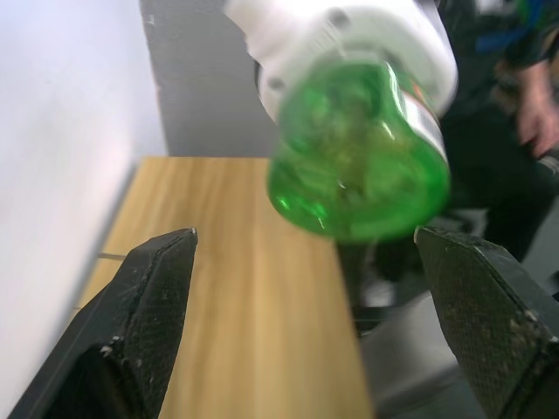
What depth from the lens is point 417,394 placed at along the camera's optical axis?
1.249 ft

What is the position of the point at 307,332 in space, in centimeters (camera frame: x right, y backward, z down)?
(3.0, -35.8, 12.8)

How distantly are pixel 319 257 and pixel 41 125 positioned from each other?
0.33 metres

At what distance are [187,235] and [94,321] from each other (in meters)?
0.04

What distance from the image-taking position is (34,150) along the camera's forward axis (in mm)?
295

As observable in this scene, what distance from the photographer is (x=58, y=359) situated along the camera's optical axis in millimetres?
56

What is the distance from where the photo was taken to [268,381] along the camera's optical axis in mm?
318

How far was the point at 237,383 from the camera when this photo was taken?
0.32 metres

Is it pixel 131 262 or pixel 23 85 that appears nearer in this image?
pixel 131 262

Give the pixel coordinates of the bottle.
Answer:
[358,166]

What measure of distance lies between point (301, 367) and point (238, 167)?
0.35m

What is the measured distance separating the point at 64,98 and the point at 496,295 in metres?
0.40

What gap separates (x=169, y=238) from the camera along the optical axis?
8.7 cm

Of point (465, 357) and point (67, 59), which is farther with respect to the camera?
point (67, 59)

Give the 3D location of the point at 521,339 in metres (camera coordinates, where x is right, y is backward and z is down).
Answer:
(0.043, -0.061, 0.023)

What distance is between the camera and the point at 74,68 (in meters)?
0.36

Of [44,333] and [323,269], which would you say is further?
[323,269]

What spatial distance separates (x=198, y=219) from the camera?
0.47 m
